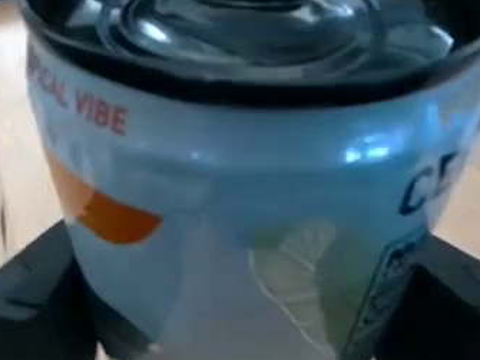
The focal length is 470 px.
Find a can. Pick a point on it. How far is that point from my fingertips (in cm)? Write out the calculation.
Where the fingertips would meet: pixel (229, 220), depth: about 10.9 cm
Can: pixel (264, 36), depth: about 6.2 cm
Forward = object depth - fingertip depth = 6.2 - 10.9 = -4.7 cm
Right of the fingertips: about 0.0 cm
Down from the fingertips: about -3.2 cm
Straight-line distance = sqrt(forward^2 + right^2 + down^2) = sqrt((-4.7)^2 + 0.0^2 + (-3.2)^2) = 5.7 cm
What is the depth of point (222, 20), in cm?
6.5
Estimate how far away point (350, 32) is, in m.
0.06
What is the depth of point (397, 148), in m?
0.05
